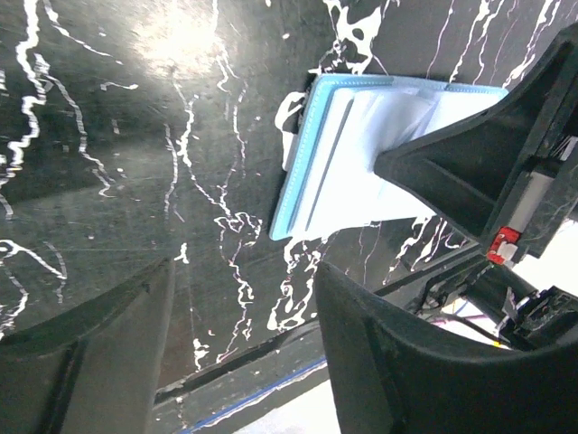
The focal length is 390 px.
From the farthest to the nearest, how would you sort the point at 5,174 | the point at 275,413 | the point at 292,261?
the point at 275,413 → the point at 292,261 → the point at 5,174

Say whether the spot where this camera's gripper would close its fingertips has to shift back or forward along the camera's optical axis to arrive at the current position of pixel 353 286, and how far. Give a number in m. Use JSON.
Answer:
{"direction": "back", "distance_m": 0.033}

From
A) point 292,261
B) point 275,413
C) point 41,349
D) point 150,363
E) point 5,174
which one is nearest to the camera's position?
point 41,349

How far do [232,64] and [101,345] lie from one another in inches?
5.22

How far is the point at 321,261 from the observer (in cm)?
30.5

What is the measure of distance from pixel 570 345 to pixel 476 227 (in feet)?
0.618

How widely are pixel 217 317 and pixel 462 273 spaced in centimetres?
33.4

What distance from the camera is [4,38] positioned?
11.7cm

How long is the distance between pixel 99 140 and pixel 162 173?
0.109ft

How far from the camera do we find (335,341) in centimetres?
11.3

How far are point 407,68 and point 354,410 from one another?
0.648 feet

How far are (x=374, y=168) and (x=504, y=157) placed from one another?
7.6 cm

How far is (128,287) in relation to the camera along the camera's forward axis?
0.351ft

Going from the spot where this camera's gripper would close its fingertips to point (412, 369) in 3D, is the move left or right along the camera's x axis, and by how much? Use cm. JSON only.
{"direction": "right", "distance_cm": 3.7}

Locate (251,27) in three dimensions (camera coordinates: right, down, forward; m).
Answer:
(-0.016, -0.079, 0.163)

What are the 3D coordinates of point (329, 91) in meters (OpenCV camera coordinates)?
(0.020, -0.063, 0.200)

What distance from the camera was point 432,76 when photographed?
0.248m

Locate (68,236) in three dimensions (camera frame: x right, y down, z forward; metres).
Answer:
(-0.102, 0.009, 0.170)

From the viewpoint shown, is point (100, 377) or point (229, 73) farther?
point (229, 73)

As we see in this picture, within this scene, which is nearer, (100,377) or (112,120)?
(100,377)

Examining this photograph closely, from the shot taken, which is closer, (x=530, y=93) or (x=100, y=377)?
(x=100, y=377)

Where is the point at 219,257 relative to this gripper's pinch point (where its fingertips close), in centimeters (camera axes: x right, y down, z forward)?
(-2.5, 0.5, 8.8)

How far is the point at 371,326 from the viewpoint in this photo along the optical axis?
0.086m

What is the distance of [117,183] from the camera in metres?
0.169

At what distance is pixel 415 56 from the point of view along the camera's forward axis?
9.05 inches

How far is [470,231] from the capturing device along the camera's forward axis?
0.703ft

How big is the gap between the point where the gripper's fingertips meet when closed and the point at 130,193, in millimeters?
69
